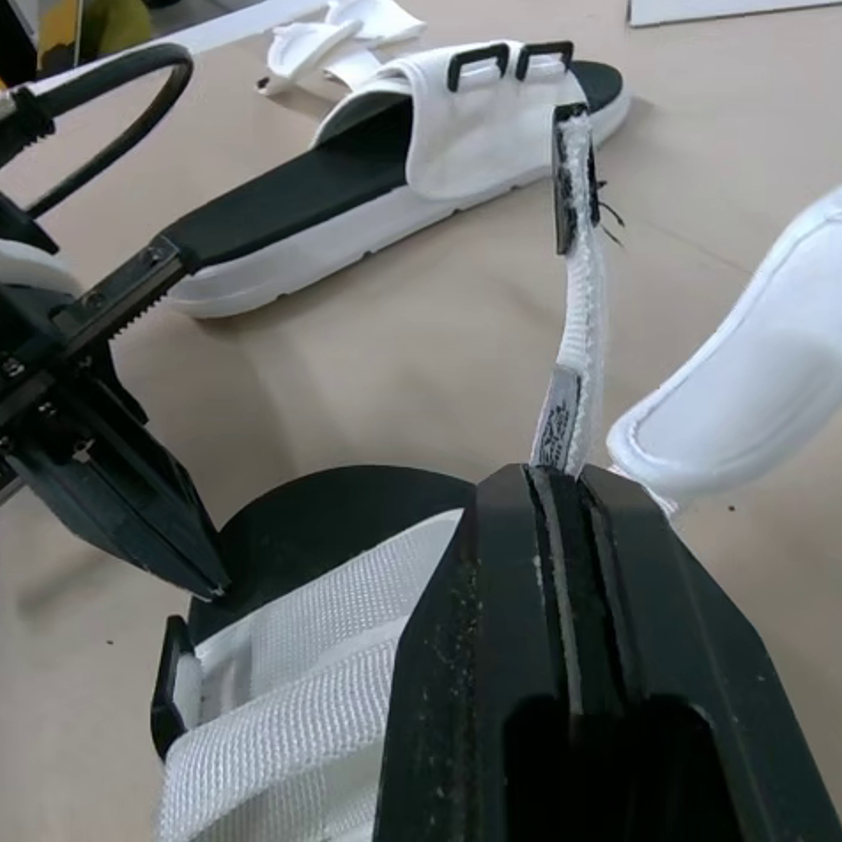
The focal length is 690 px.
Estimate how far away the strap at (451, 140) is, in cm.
29.4
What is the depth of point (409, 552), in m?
0.16
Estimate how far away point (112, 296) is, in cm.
18.3
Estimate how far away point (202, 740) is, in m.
0.11
